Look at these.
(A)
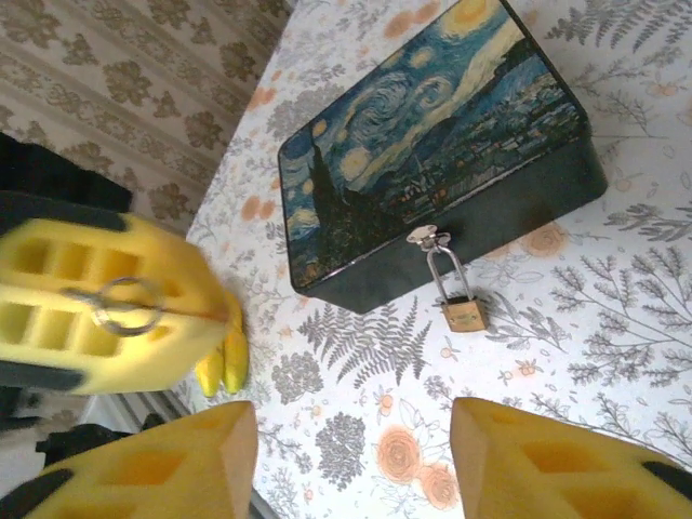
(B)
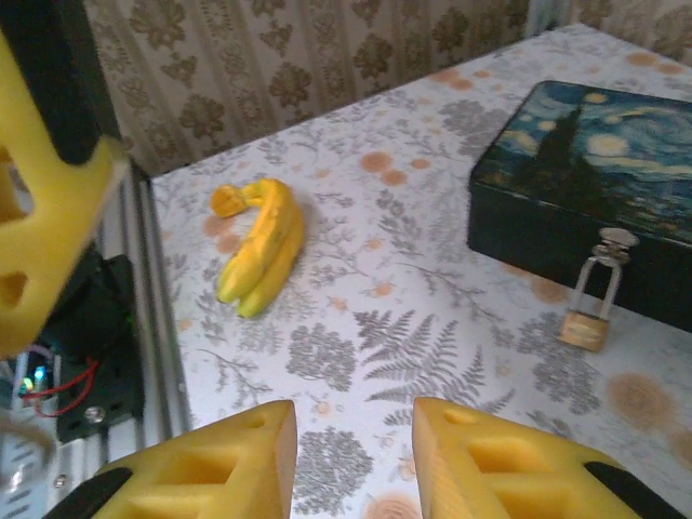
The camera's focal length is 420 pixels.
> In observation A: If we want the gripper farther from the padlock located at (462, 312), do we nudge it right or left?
Left
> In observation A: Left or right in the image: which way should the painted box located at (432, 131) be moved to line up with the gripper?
Left
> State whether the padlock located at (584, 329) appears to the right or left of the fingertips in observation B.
Right
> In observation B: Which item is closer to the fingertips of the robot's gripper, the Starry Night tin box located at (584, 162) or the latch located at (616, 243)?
The latch
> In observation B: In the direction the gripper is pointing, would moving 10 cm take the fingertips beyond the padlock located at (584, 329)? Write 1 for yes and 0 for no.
0
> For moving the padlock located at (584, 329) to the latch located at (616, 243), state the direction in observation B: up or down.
Up
